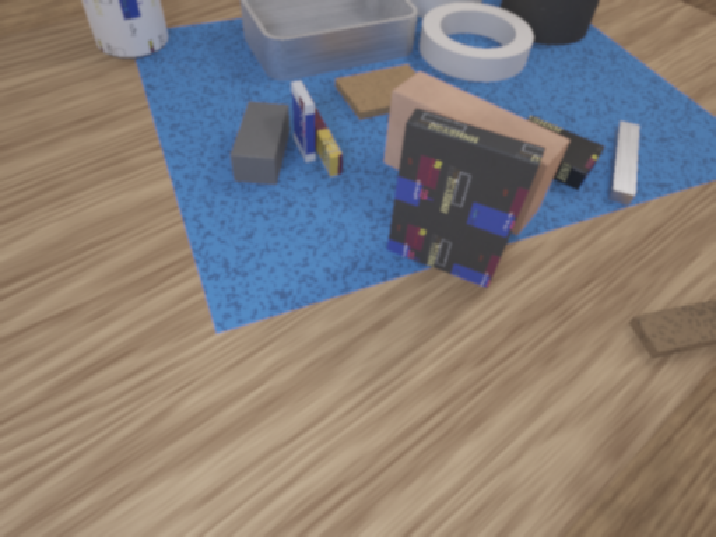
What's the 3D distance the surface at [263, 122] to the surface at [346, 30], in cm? 14.0
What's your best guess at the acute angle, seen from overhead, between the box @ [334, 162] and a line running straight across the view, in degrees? 69
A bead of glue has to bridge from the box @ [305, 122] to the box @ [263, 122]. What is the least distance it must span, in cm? 0.5
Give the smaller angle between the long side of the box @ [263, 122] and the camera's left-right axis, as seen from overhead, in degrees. 86
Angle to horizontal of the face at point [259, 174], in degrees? 90
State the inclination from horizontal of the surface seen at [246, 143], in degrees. 0
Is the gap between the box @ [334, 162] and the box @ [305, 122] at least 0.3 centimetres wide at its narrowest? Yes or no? Yes
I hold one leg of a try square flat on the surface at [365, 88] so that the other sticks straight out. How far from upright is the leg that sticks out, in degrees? 0
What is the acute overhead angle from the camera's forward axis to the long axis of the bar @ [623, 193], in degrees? 17
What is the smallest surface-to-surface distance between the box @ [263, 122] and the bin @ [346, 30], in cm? 7.4
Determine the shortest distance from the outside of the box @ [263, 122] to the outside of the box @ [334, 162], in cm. 1.3
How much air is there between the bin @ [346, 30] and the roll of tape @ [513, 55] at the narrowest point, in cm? 0.8
